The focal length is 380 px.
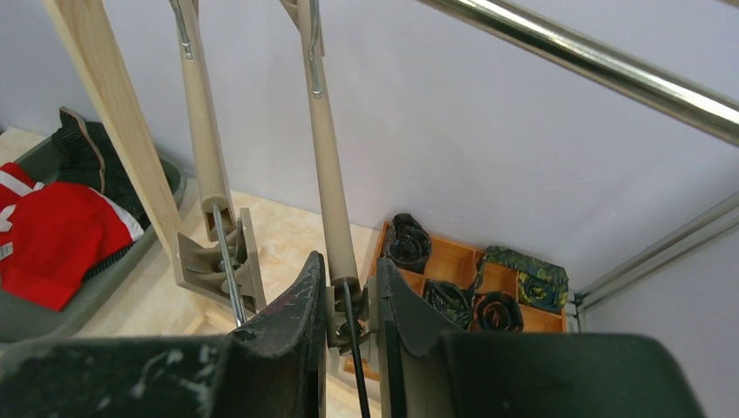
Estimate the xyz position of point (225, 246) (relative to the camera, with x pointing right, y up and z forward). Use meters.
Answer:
(-0.053, -0.013, 0.139)

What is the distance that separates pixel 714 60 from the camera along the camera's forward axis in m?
0.39

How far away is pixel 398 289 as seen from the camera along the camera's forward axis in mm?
106

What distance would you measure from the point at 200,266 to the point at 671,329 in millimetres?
689

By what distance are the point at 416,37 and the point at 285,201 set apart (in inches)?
16.00

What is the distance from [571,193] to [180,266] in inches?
22.87

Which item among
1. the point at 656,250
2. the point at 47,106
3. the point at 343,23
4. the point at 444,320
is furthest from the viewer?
the point at 47,106

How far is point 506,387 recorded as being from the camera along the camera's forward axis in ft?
0.10

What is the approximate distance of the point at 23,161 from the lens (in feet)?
1.98

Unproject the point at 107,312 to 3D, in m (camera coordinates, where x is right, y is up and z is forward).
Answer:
(-0.390, -0.150, 0.554)

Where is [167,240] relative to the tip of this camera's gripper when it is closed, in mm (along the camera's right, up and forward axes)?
(-198, -9, 226)

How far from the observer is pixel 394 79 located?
0.49m

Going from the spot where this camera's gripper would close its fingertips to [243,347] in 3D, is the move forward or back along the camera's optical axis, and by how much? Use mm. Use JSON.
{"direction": "back", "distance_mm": 114}

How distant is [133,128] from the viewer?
26.7cm

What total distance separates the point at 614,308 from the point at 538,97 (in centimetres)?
45.7

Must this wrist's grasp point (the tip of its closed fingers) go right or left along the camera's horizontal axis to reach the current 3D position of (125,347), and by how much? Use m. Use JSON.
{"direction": "left", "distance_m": 0.018}

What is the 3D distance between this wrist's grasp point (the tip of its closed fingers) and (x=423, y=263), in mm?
503

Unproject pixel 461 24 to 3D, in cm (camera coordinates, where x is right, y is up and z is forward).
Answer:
(10.2, 20.9, 41.8)

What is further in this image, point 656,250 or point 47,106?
point 47,106

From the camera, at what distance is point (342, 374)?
0.56 m

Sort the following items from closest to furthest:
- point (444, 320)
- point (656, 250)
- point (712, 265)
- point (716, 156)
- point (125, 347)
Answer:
point (125, 347) < point (444, 320) < point (716, 156) < point (712, 265) < point (656, 250)

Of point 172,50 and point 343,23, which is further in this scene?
point 172,50

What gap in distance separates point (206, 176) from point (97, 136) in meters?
0.67

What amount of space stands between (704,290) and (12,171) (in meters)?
1.06

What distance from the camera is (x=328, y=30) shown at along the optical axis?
45.5 centimetres

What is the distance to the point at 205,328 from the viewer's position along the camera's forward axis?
1.848 feet

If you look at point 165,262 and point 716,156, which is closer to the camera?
point 716,156
